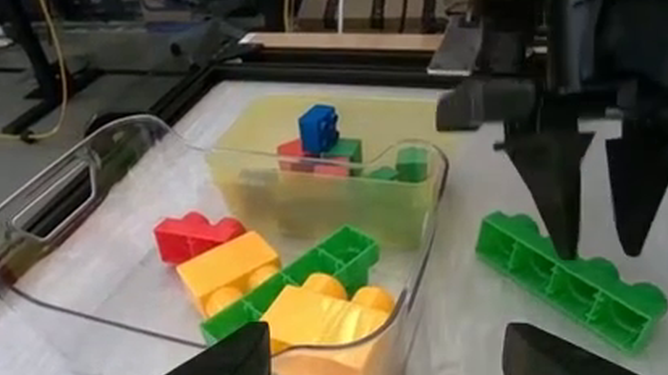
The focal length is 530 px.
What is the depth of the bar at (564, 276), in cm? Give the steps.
Real size: about 12.7 cm
Opposite edges: (479, 229), (653, 326)
Size in pixels = sqrt((653 - 479)^2 + (326 - 229)^2) = 199 px
Depth = focal length * real size / size in pixels = 530 * 12.7 / 199 = 33.8 cm
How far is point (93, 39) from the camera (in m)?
3.69
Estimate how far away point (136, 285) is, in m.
0.42
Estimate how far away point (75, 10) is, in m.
3.68
